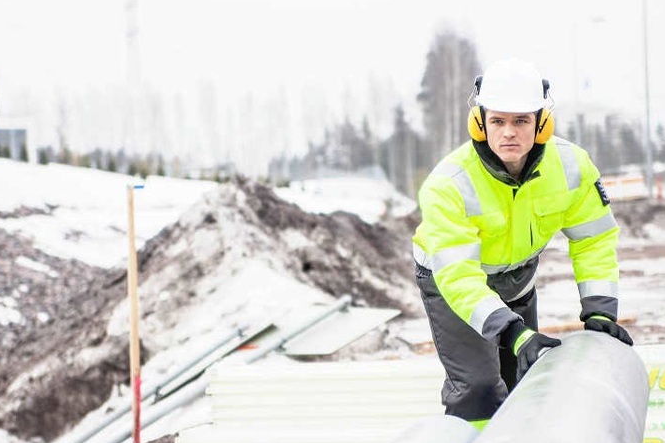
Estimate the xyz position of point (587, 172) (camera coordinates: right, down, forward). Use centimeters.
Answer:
(97, -19, 366)

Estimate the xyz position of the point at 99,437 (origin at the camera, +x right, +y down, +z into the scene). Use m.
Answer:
(-1.98, 1.84, 8.16)

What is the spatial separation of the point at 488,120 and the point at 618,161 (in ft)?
179

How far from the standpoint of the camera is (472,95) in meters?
3.62

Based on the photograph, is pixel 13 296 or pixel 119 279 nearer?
pixel 119 279

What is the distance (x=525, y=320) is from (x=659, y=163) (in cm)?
5170

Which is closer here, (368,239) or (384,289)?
(384,289)

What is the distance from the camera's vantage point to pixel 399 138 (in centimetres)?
5362

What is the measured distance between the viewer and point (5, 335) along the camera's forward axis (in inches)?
578

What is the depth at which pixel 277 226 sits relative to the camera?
45.1 ft

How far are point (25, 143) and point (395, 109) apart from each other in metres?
20.0

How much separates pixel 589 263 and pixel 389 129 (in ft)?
168

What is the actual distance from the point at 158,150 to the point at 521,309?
5404 cm

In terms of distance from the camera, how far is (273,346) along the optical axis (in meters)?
8.18

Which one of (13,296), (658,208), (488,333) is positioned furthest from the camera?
(658,208)

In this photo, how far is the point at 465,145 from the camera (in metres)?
3.71

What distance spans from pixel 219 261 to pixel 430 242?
8.50 metres

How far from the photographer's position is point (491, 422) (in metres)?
2.34

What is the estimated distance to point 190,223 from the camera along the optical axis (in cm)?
1269

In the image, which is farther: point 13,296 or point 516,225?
point 13,296

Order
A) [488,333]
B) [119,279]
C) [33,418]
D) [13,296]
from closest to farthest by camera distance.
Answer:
[488,333] → [33,418] → [119,279] → [13,296]

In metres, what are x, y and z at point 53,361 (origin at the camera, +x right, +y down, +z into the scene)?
(-3.06, 1.54, 10.55)

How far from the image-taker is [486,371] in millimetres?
3778
